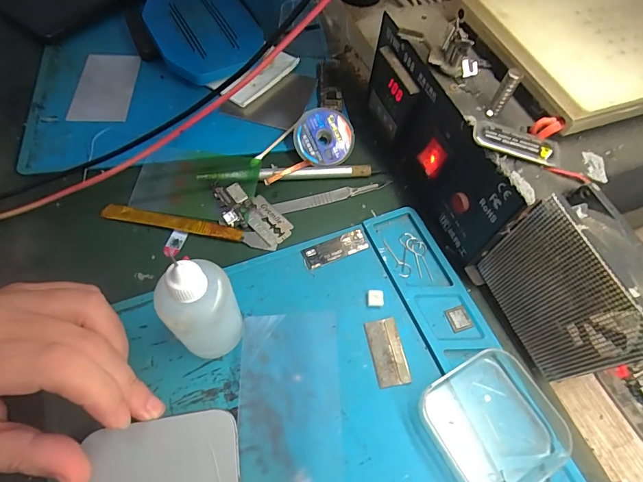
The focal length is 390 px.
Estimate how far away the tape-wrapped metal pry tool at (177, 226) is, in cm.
26.2
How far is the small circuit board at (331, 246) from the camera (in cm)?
25.9
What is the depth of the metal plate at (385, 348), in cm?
22.8
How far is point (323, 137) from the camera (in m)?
0.290
